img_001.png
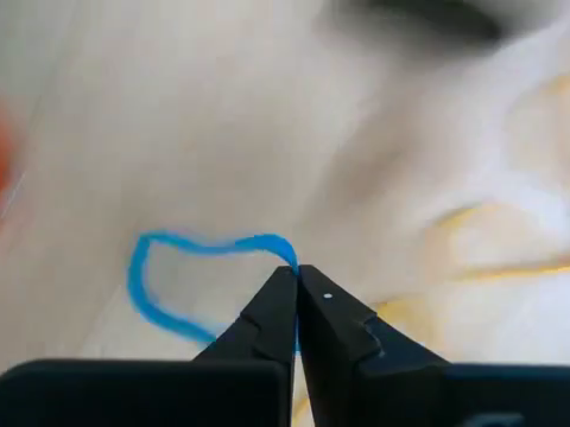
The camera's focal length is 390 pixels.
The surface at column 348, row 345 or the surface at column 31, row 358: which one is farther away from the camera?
The surface at column 31, row 358.
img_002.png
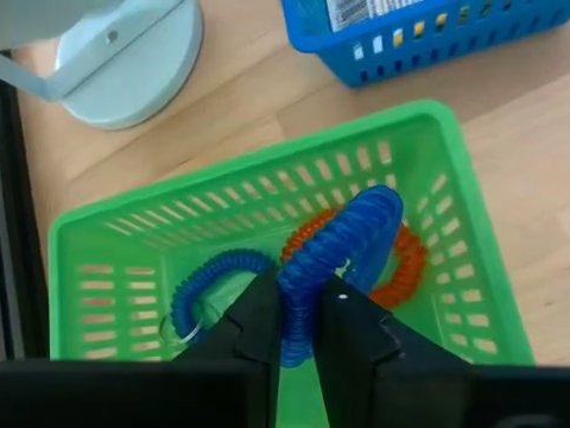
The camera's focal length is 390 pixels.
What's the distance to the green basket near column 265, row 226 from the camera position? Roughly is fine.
0.18 meters.
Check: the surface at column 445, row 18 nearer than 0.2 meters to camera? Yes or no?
Yes.
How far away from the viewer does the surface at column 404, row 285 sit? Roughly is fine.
0.15 meters.
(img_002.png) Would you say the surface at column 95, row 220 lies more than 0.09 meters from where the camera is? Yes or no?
Yes.
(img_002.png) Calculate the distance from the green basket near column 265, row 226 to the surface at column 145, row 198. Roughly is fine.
0.06 meters.
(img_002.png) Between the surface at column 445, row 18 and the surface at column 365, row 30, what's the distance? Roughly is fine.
0.03 meters.
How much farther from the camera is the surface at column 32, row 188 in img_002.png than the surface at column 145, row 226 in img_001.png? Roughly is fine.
0.10 meters.
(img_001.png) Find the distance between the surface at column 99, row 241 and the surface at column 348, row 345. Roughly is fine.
0.10 meters.
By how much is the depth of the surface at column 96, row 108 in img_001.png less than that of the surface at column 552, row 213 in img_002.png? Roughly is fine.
0.03 meters.
